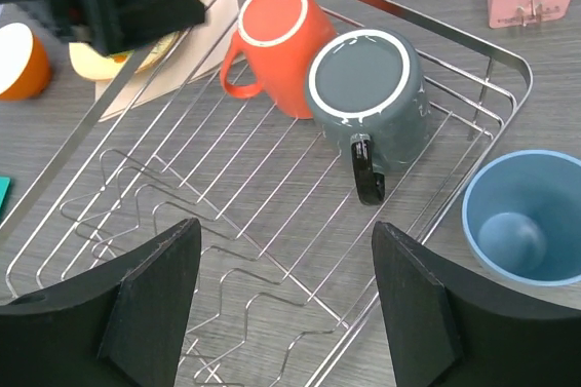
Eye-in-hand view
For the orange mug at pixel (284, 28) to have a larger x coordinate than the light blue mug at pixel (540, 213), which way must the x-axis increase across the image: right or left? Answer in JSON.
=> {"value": "left"}
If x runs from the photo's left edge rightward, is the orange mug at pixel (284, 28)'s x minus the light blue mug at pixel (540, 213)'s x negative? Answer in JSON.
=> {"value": "yes"}
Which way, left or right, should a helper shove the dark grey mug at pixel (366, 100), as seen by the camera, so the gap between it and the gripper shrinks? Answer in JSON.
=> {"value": "left"}
